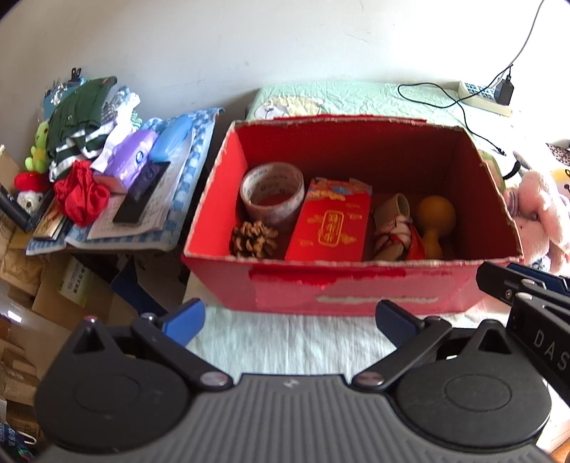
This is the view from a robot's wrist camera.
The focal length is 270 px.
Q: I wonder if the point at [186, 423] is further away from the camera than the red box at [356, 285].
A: no
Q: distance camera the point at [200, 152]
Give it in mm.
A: It's 514 mm away.
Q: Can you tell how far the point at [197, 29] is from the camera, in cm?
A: Somewhere near 48 cm.
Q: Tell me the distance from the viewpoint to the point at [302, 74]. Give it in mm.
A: It's roughly 596 mm from the lens.
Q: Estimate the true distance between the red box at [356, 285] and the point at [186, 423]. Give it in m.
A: approx 0.18 m
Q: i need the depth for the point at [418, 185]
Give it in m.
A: 0.35 m, roughly.
